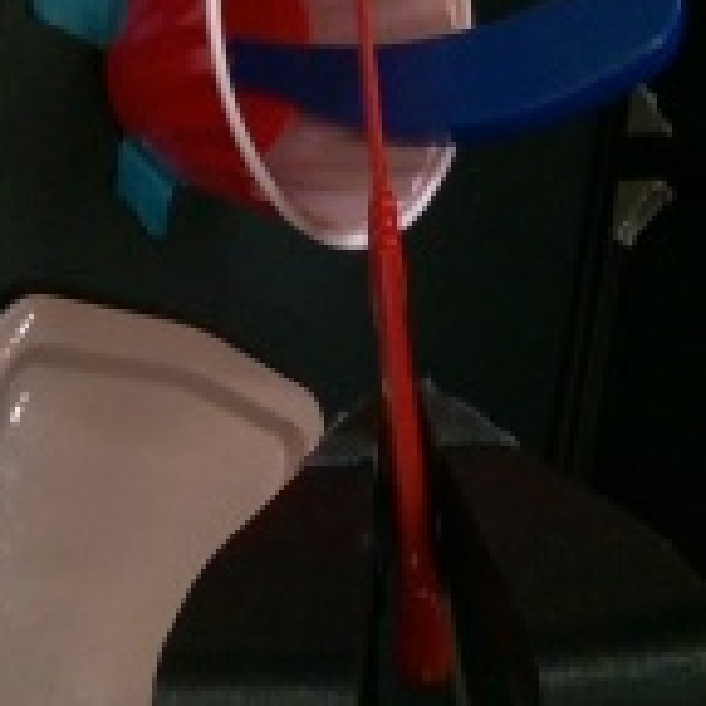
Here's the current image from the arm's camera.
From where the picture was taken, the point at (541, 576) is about 0.083 meters away.
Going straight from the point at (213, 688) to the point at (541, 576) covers 0.035 meters.
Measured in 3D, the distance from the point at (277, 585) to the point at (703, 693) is 0.043 meters.
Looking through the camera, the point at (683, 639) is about 0.073 meters away.
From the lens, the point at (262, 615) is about 0.080 meters away.
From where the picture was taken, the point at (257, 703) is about 0.072 meters away.
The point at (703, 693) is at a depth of 0.071 meters.
